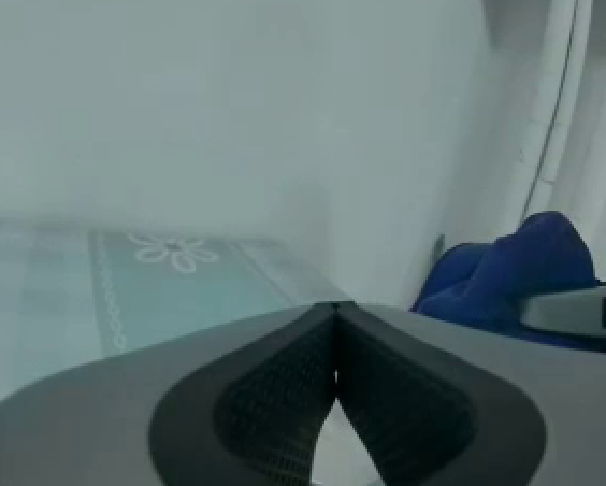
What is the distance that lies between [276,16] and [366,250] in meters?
0.693

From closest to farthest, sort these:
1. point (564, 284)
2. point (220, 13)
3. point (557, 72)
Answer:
1. point (564, 284)
2. point (220, 13)
3. point (557, 72)

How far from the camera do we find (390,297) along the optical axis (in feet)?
3.870

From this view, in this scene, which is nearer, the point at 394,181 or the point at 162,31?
the point at 162,31

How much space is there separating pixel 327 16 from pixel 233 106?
29.0cm

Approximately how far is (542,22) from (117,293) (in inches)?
56.69

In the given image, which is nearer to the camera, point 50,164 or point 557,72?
point 50,164

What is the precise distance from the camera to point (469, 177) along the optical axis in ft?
3.655

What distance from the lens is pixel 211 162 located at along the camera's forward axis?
1.967ft

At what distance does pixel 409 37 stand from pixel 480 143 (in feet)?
1.804

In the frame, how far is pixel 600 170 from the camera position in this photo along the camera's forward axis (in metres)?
0.594

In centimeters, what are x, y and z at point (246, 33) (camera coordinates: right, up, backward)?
(-11.5, 37.8, -51.0)

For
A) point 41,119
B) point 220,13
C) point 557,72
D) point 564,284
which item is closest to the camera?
point 564,284

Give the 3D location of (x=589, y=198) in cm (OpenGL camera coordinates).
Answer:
(69.1, 6.2, -62.1)

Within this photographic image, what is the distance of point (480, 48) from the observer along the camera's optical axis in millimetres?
910

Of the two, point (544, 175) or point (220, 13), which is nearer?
point (220, 13)

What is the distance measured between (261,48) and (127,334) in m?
0.517

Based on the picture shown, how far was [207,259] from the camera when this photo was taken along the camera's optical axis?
0.584m

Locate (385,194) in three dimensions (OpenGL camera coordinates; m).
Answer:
(0.241, 0.135, -0.924)

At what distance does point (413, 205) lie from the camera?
1029 millimetres

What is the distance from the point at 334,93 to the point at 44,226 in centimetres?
62.3

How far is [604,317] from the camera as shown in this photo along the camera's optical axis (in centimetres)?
15.6

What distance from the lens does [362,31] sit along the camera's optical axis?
63.3cm
